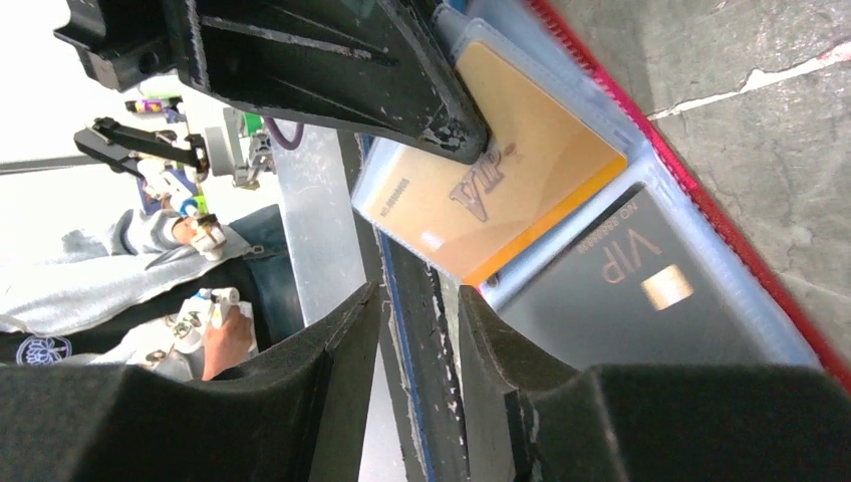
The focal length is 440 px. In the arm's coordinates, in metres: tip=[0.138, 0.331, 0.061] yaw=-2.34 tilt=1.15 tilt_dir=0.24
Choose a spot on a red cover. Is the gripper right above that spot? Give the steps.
Red cover: pixel (737, 241)
Spot straight below the gripper: (495, 274)
Gap right in the image ≈ 0.069 m
Gap up in the image ≈ 0.034 m
Image right, in the arm's axes = (cos(yaw), sin(yaw)) = (cos(-2.34), sin(-2.34)) = (-0.696, -0.718)
Image up, in the arm's axes = (-sin(yaw), cos(yaw)) = (0.718, -0.696)
Move = gap right * image right + gap up * image up = 0.069 * (-0.696, -0.718) + 0.034 * (0.718, -0.696) = (-0.024, -0.073) m
Target = tip + move = (0.138, 0.331) + (-0.024, -0.073) = (0.114, 0.258) m
Length of the move = sqrt((-0.024)^2 + (-0.073)^2) = 0.077 m
Lined up (within 0.02 m)? 0.077 >= 0.02, so no
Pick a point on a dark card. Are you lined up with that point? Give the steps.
Dark card: pixel (648, 313)
Spot straight below the gripper: (495, 274)
Gap right in the image ≈ 0.056 m
Gap up in the image ≈ 0.010 m (as if seen from straight overhead; perspective puts the point's pixel below the landing spot)
Image right, in the arm's axes = (cos(yaw), sin(yaw)) = (cos(-2.34), sin(-2.34)) = (-0.696, -0.718)
Image up, in the arm's axes = (-sin(yaw), cos(yaw)) = (0.718, -0.696)
Move = gap right * image right + gap up * image up = 0.056 * (-0.696, -0.718) + 0.010 * (0.718, -0.696) = (-0.032, -0.047) m
Target = tip + move = (0.138, 0.331) + (-0.032, -0.047) = (0.106, 0.284) m
Length of the move = sqrt((-0.032)^2 + (-0.047)^2) = 0.057 m
Lined up (within 0.02 m)? 0.057 >= 0.02, so no
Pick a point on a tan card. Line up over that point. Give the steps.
Tan card: pixel (468, 213)
Spot straight below the gripper: (495, 274)
Gap right in the image ≈ -0.002 m
Gap up in the image ≈ 0.025 m
Image right, in the arm's axes = (cos(yaw), sin(yaw)) = (cos(-2.34), sin(-2.34)) = (-0.696, -0.718)
Image up, in the arm's axes = (-sin(yaw), cos(yaw)) = (0.718, -0.696)
Move = gap right * image right + gap up * image up = -0.002 * (-0.696, -0.718) + 0.025 * (0.718, -0.696) = (0.019, -0.016) m
Target = tip + move = (0.138, 0.331) + (0.019, -0.016) = (0.157, 0.315) m
Length of the move = sqrt(0.019^2 + (-0.016)^2) = 0.025 m
Already lined up (within 0.02 m)? 0.025 >= 0.02, so no
